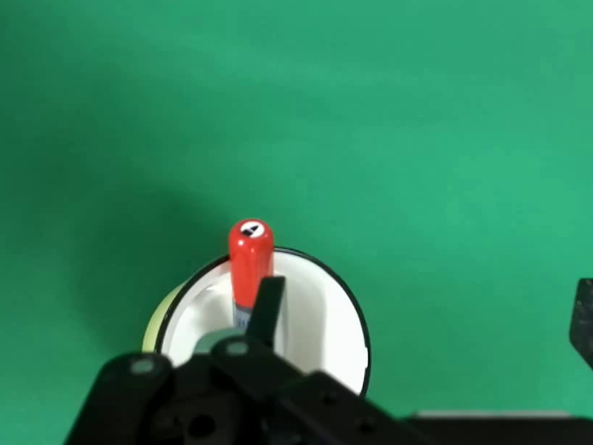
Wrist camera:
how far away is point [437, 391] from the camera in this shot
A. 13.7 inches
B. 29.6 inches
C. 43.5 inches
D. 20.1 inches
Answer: A. 13.7 inches
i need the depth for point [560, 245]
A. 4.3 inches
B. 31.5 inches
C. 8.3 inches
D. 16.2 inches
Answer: D. 16.2 inches
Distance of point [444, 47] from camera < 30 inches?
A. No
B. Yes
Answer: B. Yes
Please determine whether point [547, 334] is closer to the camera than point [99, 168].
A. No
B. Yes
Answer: A. No
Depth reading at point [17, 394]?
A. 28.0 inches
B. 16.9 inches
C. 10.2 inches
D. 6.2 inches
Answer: C. 10.2 inches
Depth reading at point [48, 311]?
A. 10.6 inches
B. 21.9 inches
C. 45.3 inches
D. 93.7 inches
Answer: A. 10.6 inches
